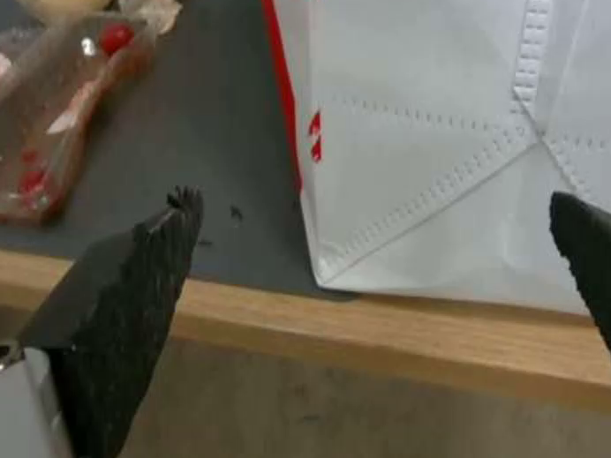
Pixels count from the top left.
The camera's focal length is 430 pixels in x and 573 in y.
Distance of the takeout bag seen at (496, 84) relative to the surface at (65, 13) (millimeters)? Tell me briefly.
Somewhere around 464 mm.
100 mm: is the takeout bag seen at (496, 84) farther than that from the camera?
yep
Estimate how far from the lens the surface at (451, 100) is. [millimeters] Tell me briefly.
179 mm from the camera.
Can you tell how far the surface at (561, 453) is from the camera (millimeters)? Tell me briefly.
It's about 911 mm away.
